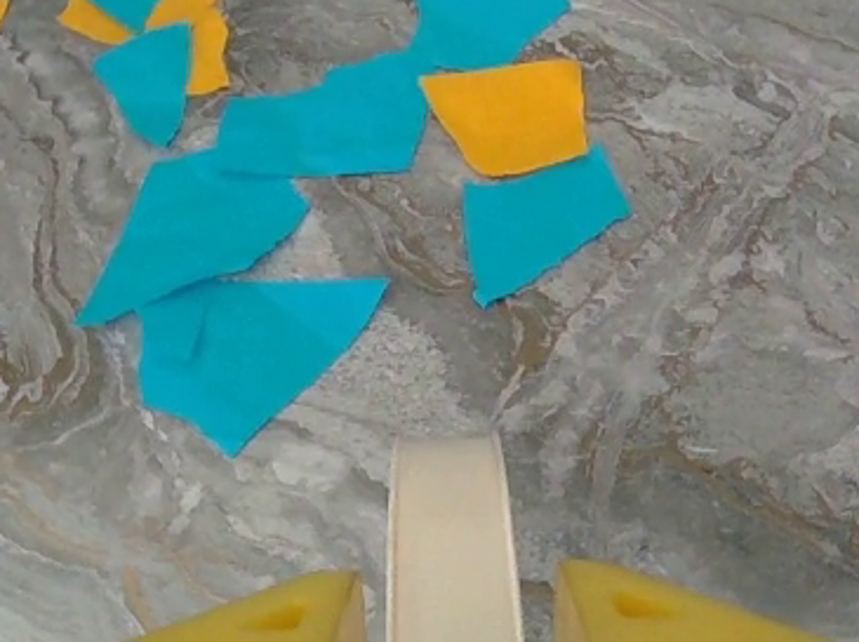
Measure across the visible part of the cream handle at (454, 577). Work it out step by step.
Real size ≈ 1.3 cm
Edges: (387, 577), (516, 577)
Size in the image = 516 − 387 = 129 px
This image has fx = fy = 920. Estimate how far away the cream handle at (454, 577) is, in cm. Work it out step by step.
Distance = focal length × real size ÷ size in the image = 920 × 1.3 ÷ 129 = 9.3 cm
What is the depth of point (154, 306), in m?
0.319
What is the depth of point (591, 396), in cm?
30.3
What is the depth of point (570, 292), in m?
0.324
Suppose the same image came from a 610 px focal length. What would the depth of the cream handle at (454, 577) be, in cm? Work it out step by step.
Distance = focal length × real size ÷ size in the image = 610 × 1.3 ÷ 129 = 6.1 cm
